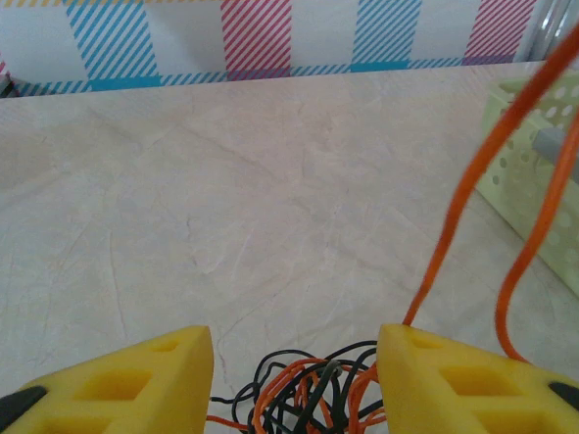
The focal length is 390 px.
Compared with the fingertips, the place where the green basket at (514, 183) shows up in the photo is higher.
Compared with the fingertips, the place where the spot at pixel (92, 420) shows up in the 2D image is lower.
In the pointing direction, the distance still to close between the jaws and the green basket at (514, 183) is 6.7 in.
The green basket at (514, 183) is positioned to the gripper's right.
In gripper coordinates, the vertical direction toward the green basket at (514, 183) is down.
